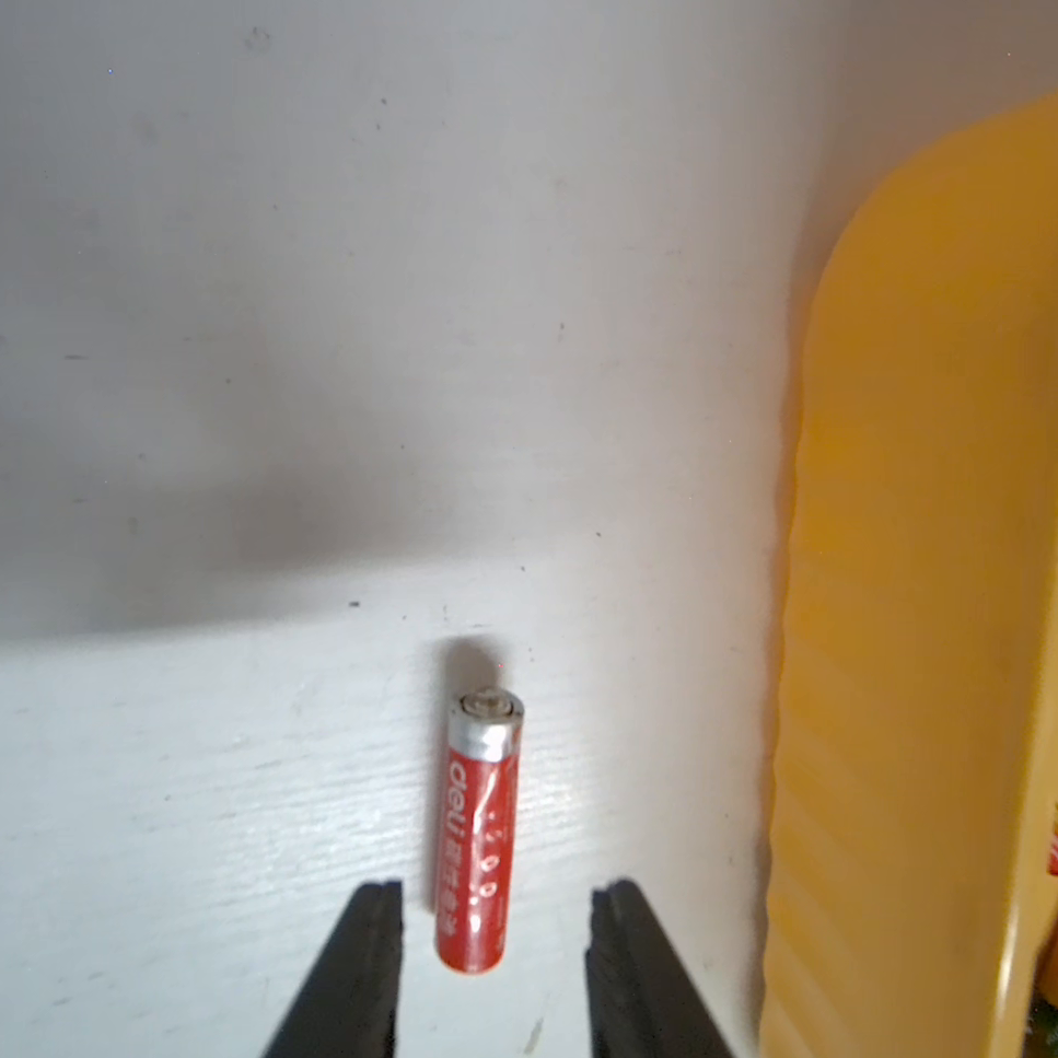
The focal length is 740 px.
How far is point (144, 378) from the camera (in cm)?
11.2
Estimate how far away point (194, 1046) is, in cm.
13.4
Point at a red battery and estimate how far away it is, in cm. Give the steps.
Pixel: (478, 837)
Edge pixels: (466, 974), (487, 688)
Span in pixels = sqrt((487 - 466)^2 + (974 - 688)^2) = 287 px
Real span ≈ 5.0 cm
Distance from the camera = focal length * real span / span in pixels = 740 * 5.0 / 287 = 12.9 cm
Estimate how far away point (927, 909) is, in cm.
10.9
